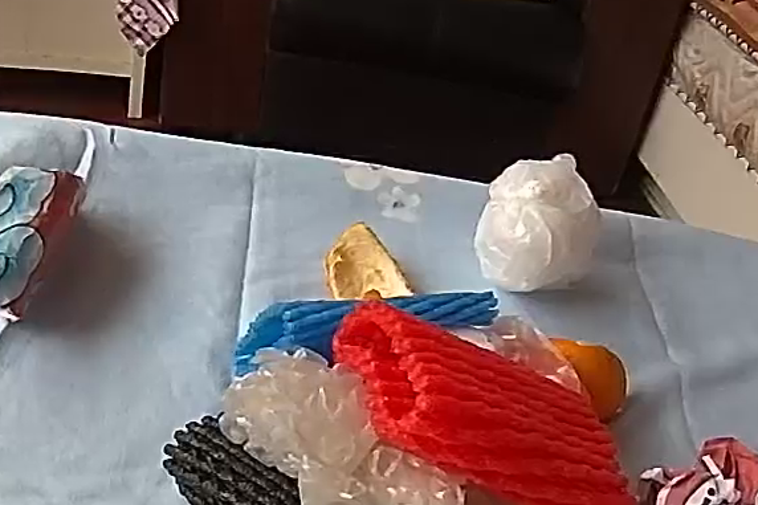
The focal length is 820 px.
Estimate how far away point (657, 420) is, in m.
0.328
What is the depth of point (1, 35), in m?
1.443
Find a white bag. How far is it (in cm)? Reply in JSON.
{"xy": [540, 227], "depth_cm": 34.9}
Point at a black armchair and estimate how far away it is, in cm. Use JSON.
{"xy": [400, 72], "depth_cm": 138.6}
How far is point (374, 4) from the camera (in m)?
1.295
